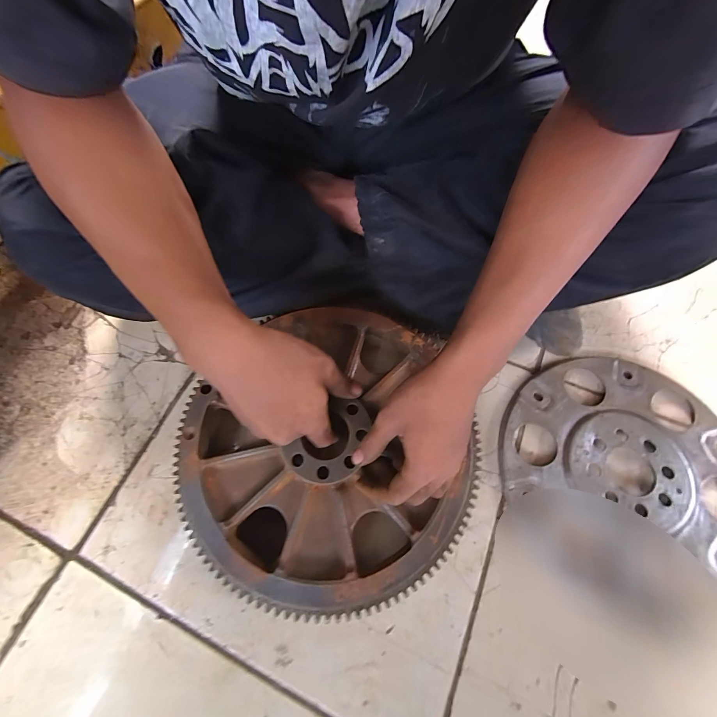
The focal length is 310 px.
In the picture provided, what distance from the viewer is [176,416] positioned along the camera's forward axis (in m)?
0.39

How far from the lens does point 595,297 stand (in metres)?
0.29

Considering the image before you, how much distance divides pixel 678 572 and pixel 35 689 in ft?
2.05

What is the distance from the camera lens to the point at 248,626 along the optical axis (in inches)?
12.27

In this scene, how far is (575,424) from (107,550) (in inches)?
21.33

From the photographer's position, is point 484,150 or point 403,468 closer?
point 403,468

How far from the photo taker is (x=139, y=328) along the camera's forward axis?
43.7 centimetres

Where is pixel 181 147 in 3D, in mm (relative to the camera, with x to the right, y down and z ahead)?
(-155, -185, 276)

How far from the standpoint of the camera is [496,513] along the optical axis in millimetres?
343

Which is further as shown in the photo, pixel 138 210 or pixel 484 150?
pixel 484 150

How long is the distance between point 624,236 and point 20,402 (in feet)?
2.27

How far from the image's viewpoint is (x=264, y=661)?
30.1 centimetres

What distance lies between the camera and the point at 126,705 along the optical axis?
292 millimetres

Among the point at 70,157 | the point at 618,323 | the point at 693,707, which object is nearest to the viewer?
the point at 70,157

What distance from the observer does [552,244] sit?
0.742 ft

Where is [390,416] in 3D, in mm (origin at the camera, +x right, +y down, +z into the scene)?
(27, 49, 266)

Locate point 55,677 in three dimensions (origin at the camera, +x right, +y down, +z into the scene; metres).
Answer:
(-0.286, 0.300, 0.297)

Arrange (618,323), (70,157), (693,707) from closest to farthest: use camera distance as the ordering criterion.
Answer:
1. (70,157)
2. (693,707)
3. (618,323)

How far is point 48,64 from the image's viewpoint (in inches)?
7.83

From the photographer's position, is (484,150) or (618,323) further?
(618,323)

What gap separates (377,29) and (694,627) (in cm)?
57.4

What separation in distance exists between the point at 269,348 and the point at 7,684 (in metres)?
0.42

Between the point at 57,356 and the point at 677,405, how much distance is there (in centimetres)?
79.2
